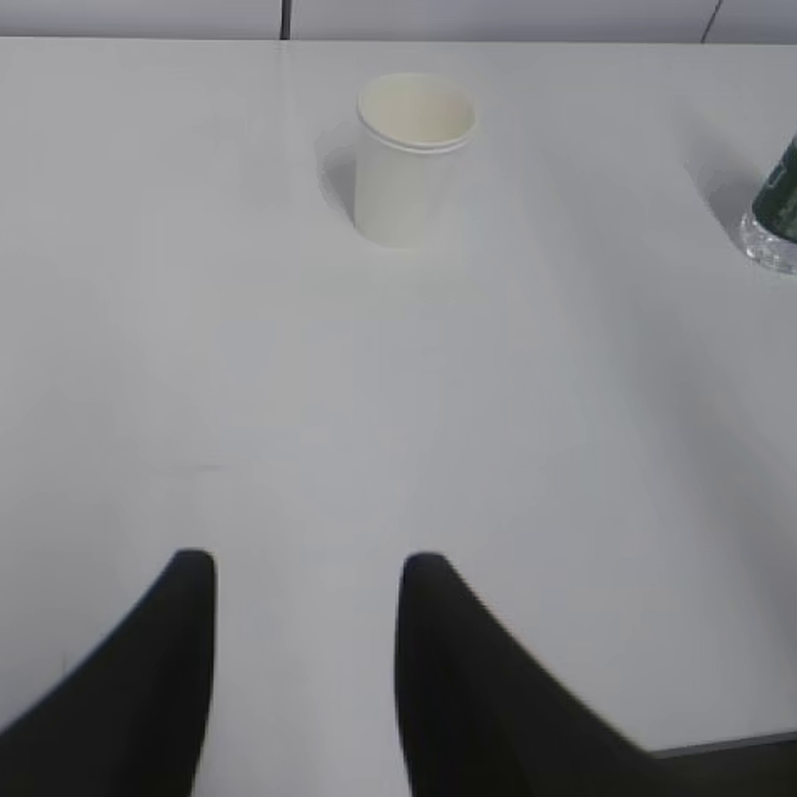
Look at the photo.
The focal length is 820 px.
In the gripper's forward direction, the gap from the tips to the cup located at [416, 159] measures 37.0 cm.
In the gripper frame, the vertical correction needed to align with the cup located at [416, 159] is 1.9 cm up.
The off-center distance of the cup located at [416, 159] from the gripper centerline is 6.0 cm right.
